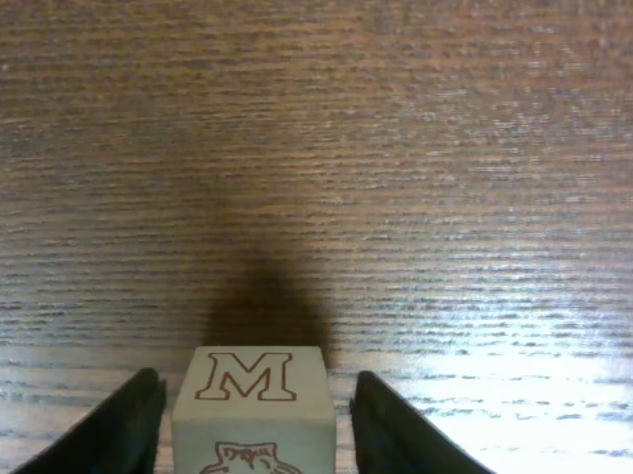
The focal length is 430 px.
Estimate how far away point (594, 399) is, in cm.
10.7
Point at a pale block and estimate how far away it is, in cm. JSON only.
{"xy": [253, 410], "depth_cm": 7.6}
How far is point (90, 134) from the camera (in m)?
0.098
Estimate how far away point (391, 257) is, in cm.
10.2
